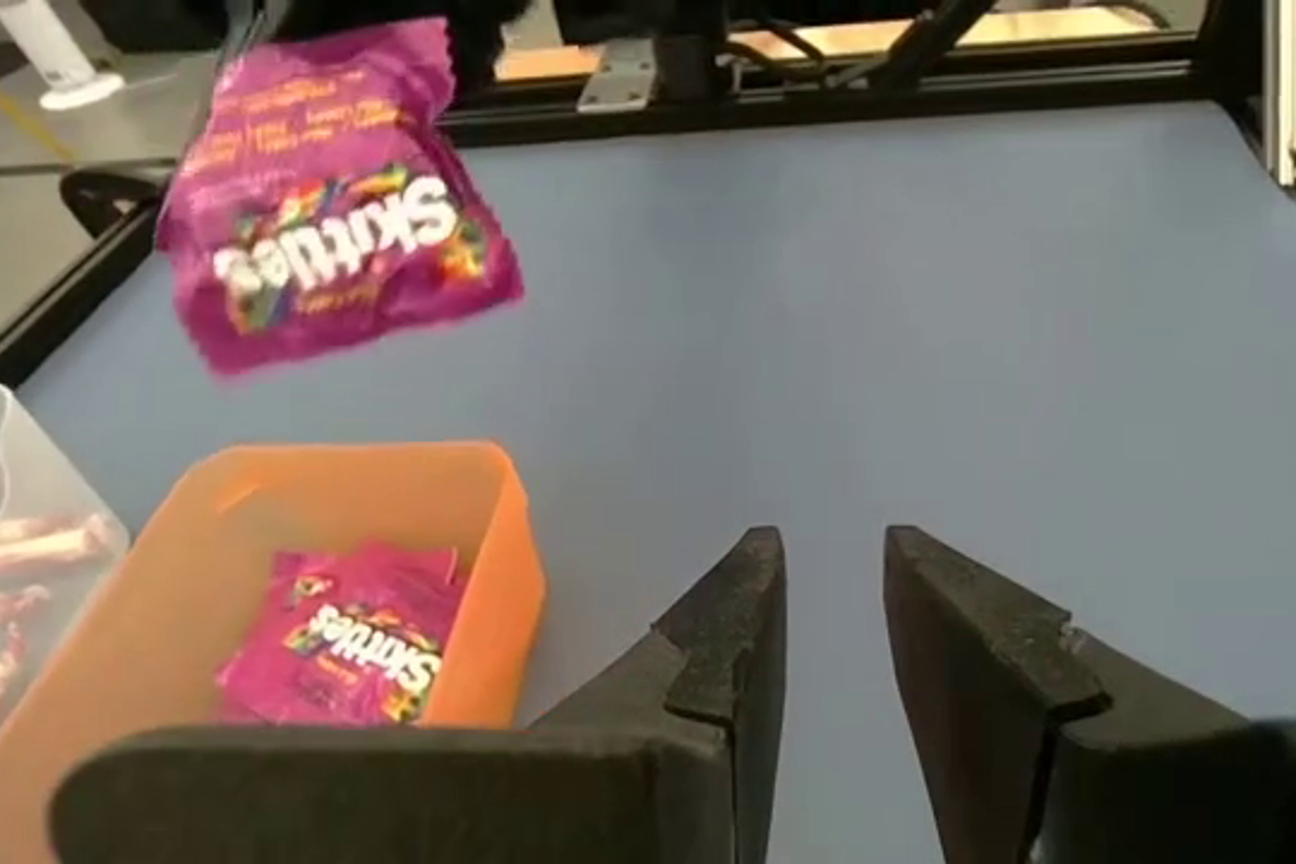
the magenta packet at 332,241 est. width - 7 cm
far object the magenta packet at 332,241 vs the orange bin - The orange bin
